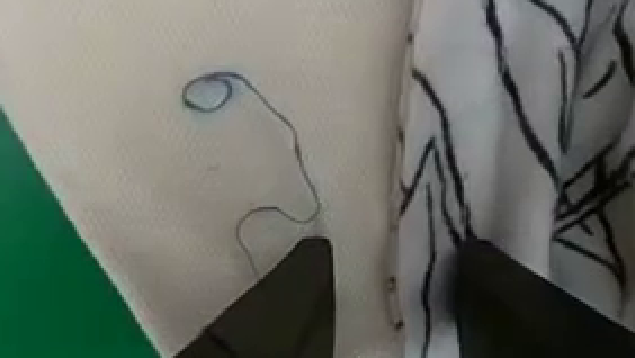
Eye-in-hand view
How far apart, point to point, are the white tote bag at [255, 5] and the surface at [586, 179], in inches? 2.0 in or so.
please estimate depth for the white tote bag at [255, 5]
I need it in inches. I'd estimate 3.9 in.
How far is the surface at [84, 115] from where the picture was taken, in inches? I'd estimate 4.0 in.
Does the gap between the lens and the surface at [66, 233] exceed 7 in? Nope
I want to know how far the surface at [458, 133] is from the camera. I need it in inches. I'd estimate 3.8 in.
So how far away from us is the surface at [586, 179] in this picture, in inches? That's 4.0 in.
